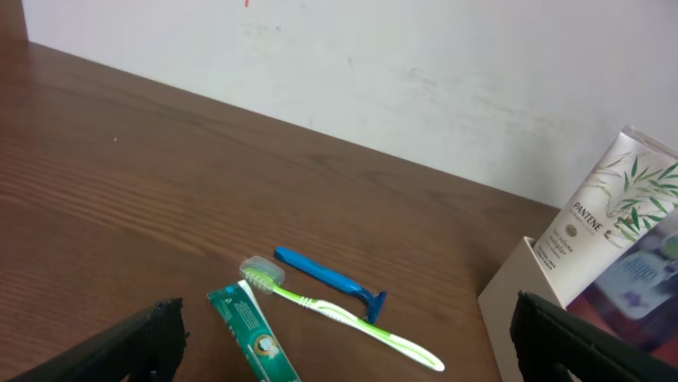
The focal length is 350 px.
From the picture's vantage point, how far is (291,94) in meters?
0.586

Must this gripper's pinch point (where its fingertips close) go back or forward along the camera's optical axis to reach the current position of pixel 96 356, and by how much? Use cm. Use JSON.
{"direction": "back", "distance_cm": 3.3}

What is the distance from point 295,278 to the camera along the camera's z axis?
0.318 metres

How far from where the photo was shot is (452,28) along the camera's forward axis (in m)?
0.512

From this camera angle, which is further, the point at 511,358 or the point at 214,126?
the point at 214,126

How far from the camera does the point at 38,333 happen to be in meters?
0.219

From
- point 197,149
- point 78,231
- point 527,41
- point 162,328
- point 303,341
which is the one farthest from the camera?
point 527,41

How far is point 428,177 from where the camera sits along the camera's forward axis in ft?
1.938

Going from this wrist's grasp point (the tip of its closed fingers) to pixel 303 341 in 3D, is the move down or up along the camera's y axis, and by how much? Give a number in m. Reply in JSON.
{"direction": "down", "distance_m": 0.083}

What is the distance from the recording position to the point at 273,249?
0.342m

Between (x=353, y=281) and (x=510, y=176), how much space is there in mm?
444

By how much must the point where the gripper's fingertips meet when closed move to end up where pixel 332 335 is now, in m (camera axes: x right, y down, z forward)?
(-0.007, 0.084, 0.185)

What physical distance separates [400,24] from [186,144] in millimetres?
356

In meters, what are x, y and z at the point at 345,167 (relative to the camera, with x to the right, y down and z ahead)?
(0.007, -0.038, 0.536)

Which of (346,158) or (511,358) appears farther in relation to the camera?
(346,158)

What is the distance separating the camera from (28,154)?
35.1 centimetres

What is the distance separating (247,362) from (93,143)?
0.324 meters

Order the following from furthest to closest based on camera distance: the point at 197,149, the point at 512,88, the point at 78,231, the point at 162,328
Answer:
the point at 512,88 > the point at 197,149 > the point at 78,231 > the point at 162,328

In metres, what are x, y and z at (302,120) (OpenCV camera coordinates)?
(-0.068, -0.126, 0.607)

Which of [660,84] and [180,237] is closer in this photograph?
[180,237]

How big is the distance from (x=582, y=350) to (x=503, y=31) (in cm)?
55.6

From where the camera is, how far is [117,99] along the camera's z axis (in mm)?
501

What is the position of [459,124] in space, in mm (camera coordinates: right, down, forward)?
(201, -115, 587)

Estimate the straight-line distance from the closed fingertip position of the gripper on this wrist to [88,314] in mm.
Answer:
232

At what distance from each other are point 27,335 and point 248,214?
0.652 feet

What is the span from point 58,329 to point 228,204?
18.5 centimetres

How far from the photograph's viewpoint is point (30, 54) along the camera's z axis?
535mm
